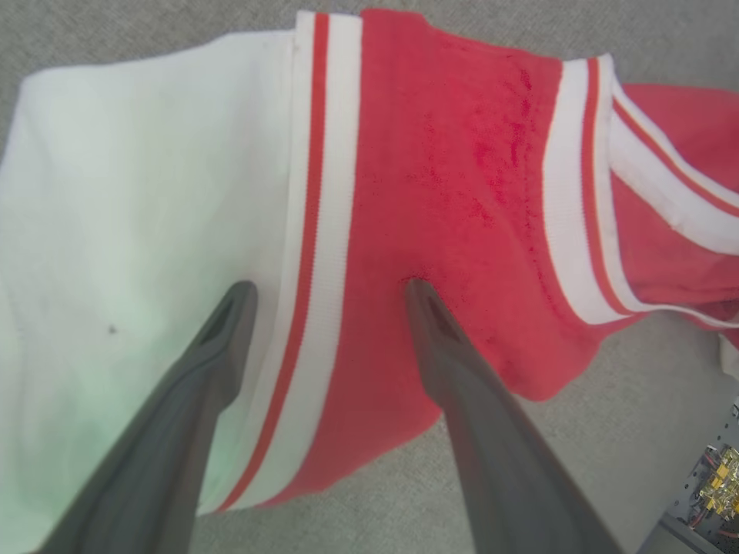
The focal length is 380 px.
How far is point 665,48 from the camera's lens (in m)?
0.173

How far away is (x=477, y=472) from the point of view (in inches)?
2.55

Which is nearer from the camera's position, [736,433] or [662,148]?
[662,148]

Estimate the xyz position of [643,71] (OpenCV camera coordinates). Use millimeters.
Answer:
(125, -94, 169)

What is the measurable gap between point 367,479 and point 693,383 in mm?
182

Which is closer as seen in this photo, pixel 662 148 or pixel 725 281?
pixel 662 148

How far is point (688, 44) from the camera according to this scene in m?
0.177

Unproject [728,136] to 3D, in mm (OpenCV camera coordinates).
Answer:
(144, -56, 148)

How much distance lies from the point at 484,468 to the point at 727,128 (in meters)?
0.175

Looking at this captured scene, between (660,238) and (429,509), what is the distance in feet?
0.443

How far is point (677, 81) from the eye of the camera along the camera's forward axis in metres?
0.176

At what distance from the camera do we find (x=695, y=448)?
20.9cm

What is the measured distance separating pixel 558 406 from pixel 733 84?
18.9 cm

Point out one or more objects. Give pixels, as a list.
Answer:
- white sleeve (109,191)

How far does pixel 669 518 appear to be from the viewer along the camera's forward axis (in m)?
0.209

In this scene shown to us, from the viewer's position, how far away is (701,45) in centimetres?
18.0

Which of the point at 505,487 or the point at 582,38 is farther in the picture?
the point at 582,38

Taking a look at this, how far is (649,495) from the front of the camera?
0.201 meters
